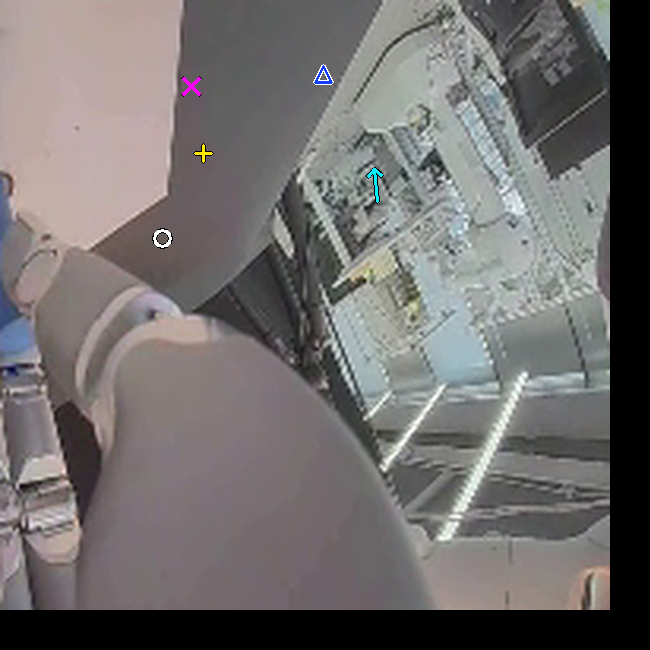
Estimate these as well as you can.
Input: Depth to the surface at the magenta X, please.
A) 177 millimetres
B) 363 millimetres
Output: A) 177 millimetres
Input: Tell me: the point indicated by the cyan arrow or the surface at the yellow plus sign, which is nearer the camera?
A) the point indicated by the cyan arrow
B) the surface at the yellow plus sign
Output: B) the surface at the yellow plus sign
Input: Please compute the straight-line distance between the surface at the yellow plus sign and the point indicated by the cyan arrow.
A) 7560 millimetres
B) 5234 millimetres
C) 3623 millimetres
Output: C) 3623 millimetres
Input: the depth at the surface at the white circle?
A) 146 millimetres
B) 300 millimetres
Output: B) 300 millimetres
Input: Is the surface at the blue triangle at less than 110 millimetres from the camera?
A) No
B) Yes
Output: A) No
